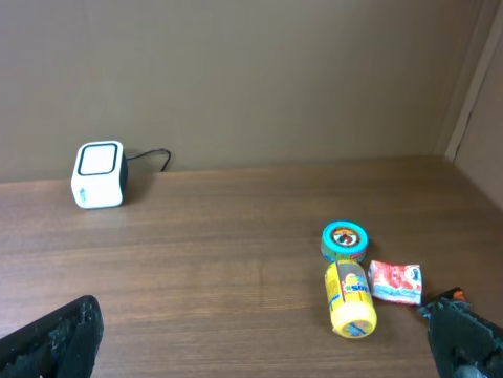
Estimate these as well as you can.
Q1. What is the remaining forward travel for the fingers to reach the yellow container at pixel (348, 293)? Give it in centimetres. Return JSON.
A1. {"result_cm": 26.8}

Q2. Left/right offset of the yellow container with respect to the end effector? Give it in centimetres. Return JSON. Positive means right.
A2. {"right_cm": 10.5}

